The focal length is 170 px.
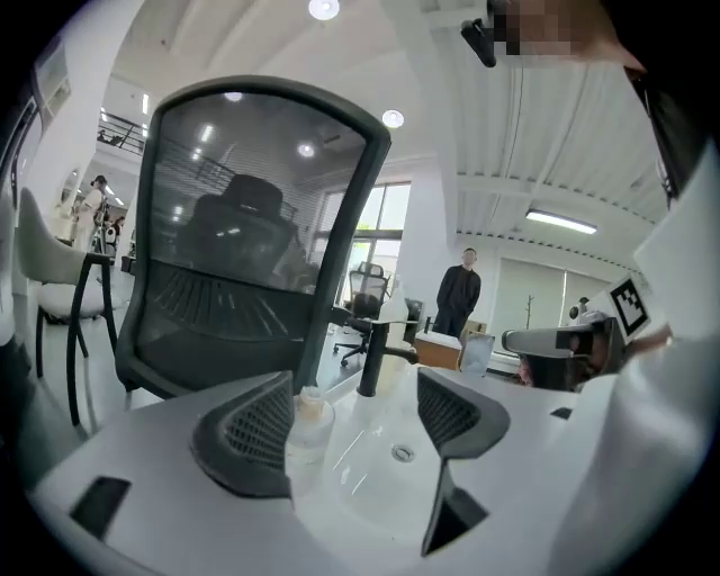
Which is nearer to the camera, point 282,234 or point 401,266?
point 282,234

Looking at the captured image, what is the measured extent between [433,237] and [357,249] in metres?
2.220

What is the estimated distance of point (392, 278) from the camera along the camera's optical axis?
4081mm

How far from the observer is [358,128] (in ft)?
0.657

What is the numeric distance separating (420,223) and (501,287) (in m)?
2.285

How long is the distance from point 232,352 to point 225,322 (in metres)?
0.058

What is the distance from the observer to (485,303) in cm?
294.4

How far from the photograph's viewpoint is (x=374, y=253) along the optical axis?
15.033 feet

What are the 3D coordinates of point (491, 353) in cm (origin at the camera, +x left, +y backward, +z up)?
(-213.9, -221.8, -106.6)

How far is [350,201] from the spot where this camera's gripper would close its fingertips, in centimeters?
24.2

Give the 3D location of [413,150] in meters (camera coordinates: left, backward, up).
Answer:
(-1.416, -3.511, 3.486)

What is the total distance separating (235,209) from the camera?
22.3 cm

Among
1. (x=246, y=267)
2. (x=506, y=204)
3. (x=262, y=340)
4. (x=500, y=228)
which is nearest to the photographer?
(x=246, y=267)

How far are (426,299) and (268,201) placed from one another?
3.718 m

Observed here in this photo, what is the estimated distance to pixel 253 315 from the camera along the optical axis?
0.281 metres

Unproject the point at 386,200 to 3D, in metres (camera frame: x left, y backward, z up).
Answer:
(-0.838, -4.590, 2.520)

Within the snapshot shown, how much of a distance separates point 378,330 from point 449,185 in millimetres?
2307

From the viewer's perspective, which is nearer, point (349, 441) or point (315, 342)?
point (349, 441)

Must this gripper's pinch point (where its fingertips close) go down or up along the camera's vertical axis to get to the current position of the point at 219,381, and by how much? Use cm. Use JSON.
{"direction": "down", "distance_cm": 12.2}

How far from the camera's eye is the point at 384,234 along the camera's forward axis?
14.429 ft

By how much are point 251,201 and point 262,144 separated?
0.090 m

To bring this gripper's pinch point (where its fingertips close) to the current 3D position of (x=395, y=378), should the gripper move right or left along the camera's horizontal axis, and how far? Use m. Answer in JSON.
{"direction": "right", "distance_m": 0.105}

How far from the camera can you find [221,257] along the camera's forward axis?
24.3 cm

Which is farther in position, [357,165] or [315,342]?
[315,342]

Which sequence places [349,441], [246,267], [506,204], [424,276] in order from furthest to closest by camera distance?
[424,276] → [506,204] → [246,267] → [349,441]

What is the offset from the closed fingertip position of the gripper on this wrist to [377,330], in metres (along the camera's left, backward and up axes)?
(-0.035, -0.250, -0.039)

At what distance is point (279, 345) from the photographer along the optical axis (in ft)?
0.991
